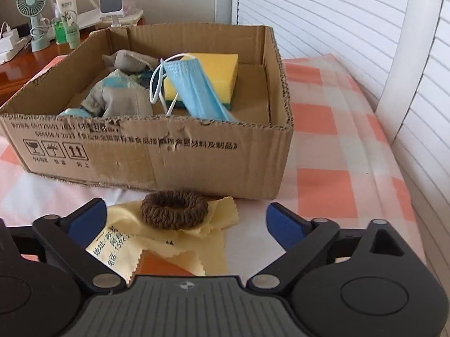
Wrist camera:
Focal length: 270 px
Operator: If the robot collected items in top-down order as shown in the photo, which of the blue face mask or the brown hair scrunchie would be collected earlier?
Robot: The blue face mask
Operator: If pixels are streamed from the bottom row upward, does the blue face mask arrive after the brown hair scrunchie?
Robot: Yes
